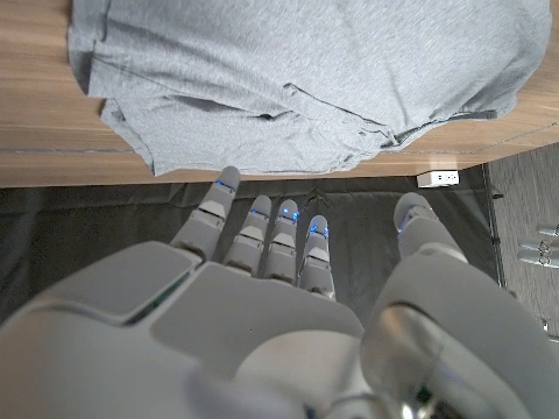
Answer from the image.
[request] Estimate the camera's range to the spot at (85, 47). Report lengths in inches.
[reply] Roughly 8.7 in.
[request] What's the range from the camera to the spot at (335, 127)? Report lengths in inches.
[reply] It's about 16.1 in away.
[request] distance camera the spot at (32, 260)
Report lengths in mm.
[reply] 636 mm.
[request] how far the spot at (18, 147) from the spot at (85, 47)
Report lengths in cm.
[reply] Somewhere around 30.1 cm.
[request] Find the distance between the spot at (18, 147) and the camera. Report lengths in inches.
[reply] I'd say 16.4 in.
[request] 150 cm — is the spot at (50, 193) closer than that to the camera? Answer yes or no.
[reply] Yes
